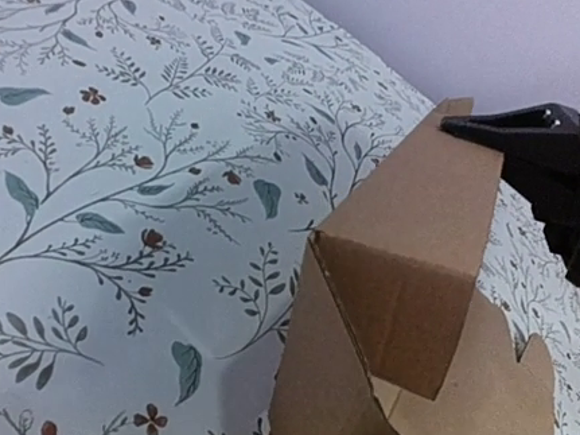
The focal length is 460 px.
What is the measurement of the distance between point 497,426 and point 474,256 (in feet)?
0.631

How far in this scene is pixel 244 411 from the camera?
17.7 centimetres

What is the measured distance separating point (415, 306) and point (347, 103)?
36.0 cm

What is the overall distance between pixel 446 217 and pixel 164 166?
16.2 centimetres

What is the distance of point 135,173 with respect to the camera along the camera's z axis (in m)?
0.233

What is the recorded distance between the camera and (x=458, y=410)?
242mm

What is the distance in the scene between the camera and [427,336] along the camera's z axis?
0.126 metres

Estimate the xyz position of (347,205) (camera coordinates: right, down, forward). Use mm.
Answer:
(19, -4, 148)

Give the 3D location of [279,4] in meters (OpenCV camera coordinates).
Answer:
(-0.011, -0.290, 0.582)

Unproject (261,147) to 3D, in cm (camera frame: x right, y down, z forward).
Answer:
(-1.9, -4.8, 31.4)

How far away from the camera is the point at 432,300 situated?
122 mm

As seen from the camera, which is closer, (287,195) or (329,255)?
(329,255)

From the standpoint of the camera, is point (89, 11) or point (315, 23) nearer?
point (89, 11)

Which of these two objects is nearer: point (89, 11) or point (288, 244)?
point (288, 244)

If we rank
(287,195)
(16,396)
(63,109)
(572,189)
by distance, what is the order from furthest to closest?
(287,195)
(63,109)
(572,189)
(16,396)

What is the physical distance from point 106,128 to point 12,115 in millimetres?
55

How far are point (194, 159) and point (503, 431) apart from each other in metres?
0.259

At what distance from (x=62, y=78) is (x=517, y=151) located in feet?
0.861

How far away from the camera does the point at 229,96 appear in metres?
0.339

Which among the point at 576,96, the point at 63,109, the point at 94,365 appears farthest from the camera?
the point at 576,96

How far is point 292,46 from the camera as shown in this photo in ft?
1.589

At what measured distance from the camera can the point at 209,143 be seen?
28.5cm

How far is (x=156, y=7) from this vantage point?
1.263ft
